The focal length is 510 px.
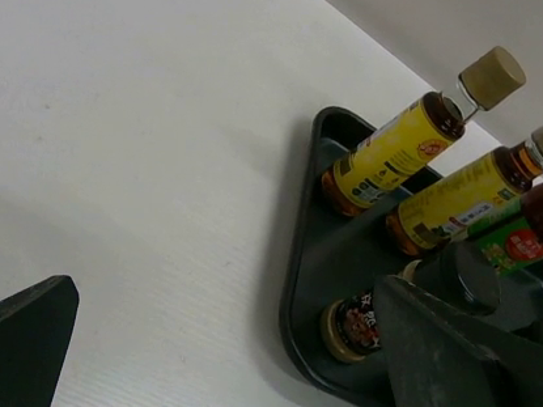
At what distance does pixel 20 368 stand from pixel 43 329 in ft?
0.049

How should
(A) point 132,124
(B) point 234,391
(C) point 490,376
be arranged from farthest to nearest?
(A) point 132,124, (B) point 234,391, (C) point 490,376

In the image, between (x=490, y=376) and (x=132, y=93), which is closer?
(x=490, y=376)

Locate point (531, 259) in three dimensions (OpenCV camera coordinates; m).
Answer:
(0.199, 0.044, 0.400)

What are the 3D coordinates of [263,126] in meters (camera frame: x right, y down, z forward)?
(-0.006, -0.059, 0.397)

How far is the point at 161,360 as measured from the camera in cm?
25.5

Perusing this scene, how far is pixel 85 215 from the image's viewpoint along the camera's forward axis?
0.271 metres

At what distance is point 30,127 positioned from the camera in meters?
0.278

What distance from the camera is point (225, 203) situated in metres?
0.334

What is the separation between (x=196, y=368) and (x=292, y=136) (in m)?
0.210

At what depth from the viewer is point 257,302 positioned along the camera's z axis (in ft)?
1.014

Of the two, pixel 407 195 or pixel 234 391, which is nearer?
pixel 234 391

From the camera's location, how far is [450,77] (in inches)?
25.30

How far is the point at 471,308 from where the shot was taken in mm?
255

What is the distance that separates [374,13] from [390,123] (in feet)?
0.993

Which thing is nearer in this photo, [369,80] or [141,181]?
[141,181]

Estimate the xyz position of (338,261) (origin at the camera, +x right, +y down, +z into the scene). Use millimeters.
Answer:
(48, 42, 371)

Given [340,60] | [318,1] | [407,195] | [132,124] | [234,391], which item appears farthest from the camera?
[318,1]

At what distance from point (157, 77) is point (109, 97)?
0.047m

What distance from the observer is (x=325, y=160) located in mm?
417

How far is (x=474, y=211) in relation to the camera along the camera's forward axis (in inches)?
14.70

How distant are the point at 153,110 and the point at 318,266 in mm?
154

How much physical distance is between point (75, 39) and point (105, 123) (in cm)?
6.6
